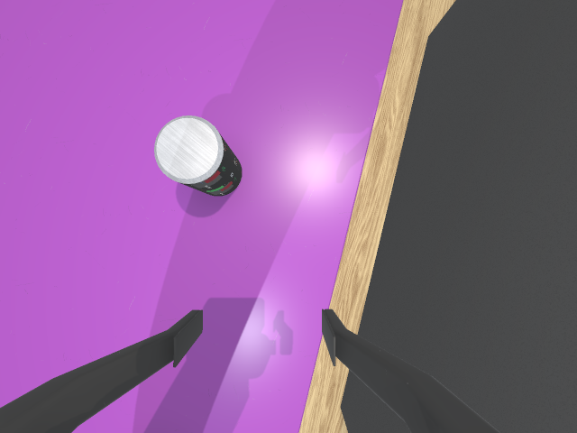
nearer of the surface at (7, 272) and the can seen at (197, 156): can seen at (197, 156)
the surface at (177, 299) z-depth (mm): 368
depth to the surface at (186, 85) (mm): 377
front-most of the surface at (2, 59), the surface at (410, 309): surface at (2, 59)
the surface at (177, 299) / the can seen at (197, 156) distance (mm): 218
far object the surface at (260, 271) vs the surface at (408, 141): surface at (408, 141)
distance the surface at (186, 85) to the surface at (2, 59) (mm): 259
